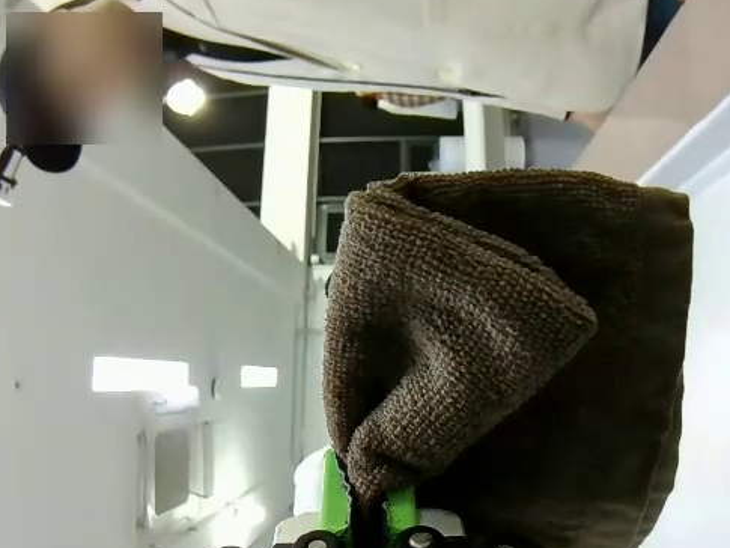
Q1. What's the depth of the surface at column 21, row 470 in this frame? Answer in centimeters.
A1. ~182 centimetres.

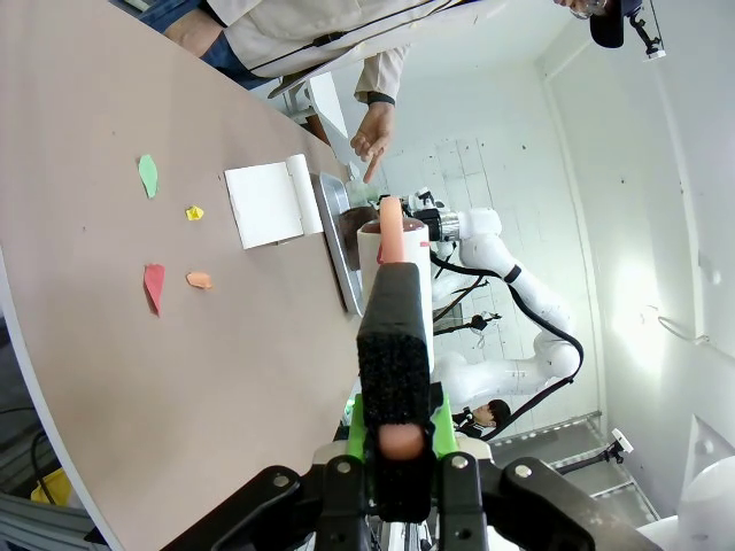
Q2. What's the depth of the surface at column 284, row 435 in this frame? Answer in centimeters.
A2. ~49 centimetres.

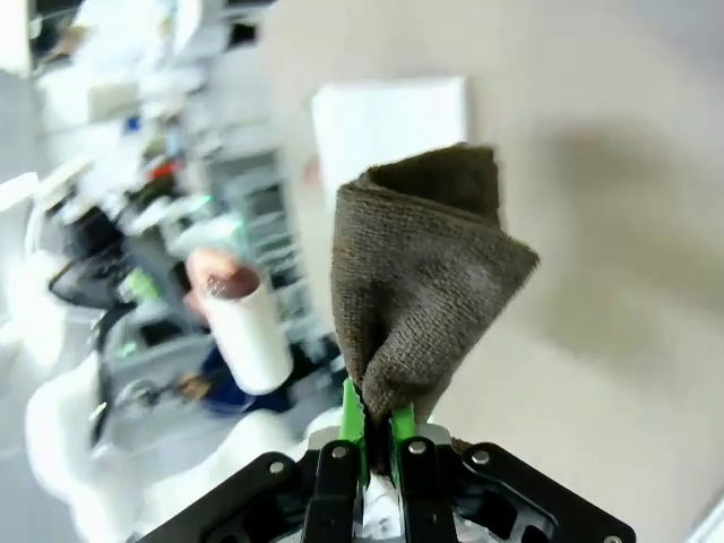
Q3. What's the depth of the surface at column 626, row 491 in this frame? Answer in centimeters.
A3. ~28 centimetres.

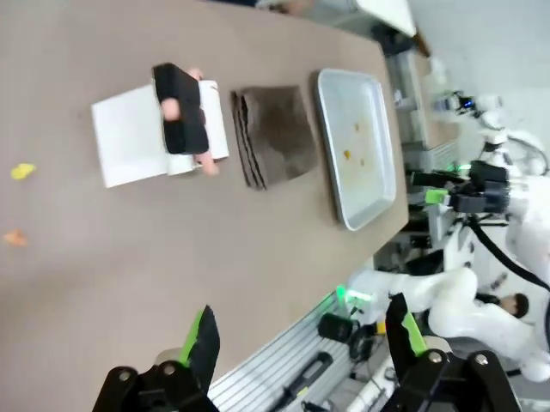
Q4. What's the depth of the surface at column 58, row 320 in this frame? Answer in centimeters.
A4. ~28 centimetres.

